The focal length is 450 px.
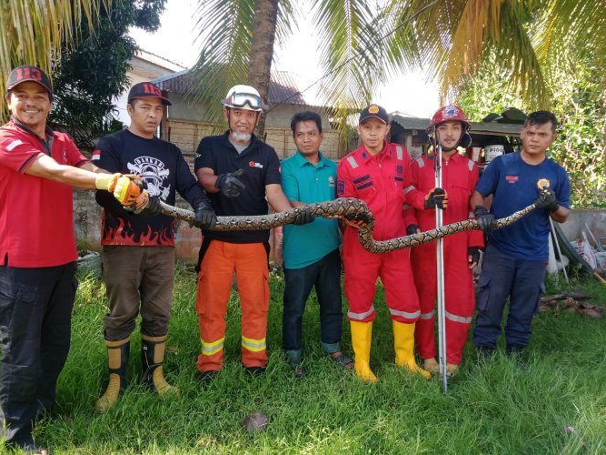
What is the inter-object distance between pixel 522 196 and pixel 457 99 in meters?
3.11

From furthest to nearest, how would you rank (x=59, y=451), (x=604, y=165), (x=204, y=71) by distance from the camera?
(x=604, y=165), (x=204, y=71), (x=59, y=451)

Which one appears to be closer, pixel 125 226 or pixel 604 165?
pixel 125 226

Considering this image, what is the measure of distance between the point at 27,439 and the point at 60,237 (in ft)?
3.96

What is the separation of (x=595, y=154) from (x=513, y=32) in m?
6.43

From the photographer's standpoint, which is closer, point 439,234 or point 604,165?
point 439,234

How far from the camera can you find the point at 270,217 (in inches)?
126

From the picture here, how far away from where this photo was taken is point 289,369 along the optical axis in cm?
377

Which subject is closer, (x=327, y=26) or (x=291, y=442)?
(x=291, y=442)

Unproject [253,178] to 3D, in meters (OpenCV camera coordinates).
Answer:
(-0.40, -0.39, 3.63)

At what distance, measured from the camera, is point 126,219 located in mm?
3110

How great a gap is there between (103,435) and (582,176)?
38.5 feet

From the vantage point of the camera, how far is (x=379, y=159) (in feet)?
12.2

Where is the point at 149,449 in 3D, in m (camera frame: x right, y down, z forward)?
(-0.91, 1.31, 2.65)

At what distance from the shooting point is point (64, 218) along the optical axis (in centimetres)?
280

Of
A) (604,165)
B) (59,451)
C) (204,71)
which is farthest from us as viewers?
(604,165)

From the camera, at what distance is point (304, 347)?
424 cm

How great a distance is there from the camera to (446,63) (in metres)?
5.38

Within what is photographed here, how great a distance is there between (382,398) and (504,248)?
65.5 inches

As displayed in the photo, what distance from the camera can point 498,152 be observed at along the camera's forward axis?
319 inches

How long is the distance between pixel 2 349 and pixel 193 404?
1270 millimetres

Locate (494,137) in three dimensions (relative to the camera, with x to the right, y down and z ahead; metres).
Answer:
(3.69, -1.72, 8.68)

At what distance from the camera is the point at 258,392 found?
3.36 meters
